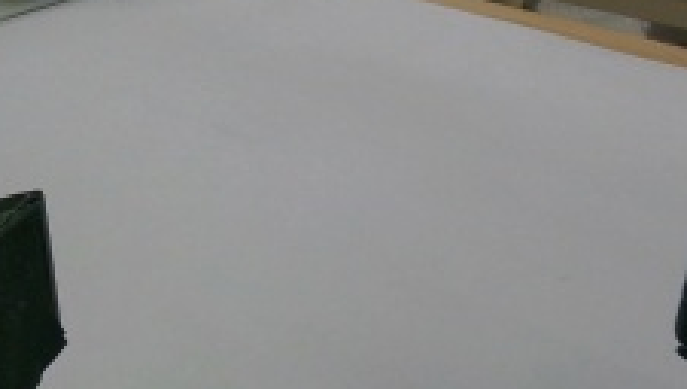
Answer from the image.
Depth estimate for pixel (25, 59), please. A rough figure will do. 14 inches
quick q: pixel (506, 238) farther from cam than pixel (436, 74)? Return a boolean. false
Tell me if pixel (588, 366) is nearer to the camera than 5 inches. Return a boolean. false
